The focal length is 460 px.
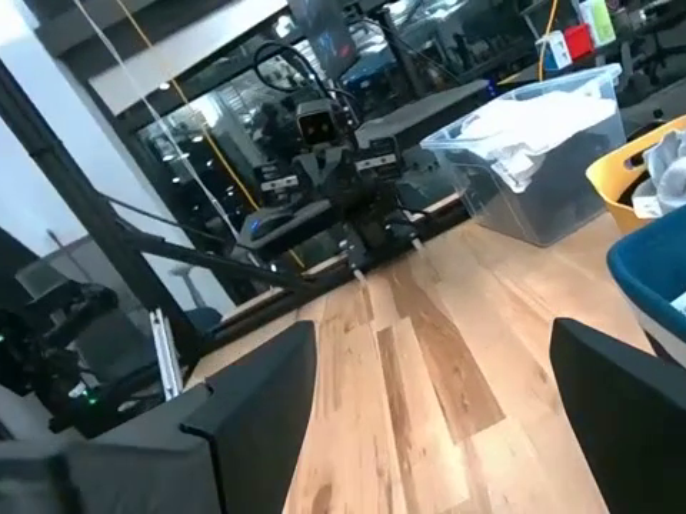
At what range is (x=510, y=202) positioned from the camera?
0.511m

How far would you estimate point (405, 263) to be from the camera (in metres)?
0.650

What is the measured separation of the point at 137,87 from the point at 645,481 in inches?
106.84

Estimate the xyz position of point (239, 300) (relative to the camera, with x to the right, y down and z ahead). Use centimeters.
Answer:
(-18.5, 7.9, 86.7)

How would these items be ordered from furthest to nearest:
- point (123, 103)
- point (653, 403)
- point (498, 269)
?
point (123, 103) > point (498, 269) > point (653, 403)

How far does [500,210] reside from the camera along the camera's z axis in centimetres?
54.4

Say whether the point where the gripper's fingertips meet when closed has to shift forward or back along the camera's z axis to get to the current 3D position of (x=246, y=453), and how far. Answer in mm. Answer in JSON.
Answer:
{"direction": "back", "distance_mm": 38}

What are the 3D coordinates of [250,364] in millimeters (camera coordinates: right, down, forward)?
(-16, 19, 82)

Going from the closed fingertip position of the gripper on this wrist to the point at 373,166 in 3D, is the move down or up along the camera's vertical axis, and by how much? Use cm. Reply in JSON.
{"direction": "up", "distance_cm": 13.7}

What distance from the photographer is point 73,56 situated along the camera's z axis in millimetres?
2334

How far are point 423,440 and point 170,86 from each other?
2.479 metres

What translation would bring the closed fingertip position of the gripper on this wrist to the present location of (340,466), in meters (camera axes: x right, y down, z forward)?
(-0.024, 0.143, 0.250)

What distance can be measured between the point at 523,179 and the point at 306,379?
0.464 m

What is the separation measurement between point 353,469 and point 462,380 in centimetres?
10.9

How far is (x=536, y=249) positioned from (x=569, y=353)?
17.12 inches

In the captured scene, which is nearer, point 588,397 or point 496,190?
point 588,397

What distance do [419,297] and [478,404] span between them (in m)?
0.210

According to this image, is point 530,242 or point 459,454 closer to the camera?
point 459,454

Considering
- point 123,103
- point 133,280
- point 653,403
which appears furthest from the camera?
point 123,103

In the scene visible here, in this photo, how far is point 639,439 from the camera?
0.069 m

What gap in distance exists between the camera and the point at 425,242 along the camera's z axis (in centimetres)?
68.2

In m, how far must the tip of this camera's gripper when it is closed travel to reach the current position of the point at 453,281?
0.434

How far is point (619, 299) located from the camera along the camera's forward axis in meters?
0.349

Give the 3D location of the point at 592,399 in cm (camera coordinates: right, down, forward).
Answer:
(4.7, 2.7, 8.3)

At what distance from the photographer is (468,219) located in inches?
26.49

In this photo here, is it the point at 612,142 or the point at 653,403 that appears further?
the point at 612,142

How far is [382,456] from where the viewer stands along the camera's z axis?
13.48 inches
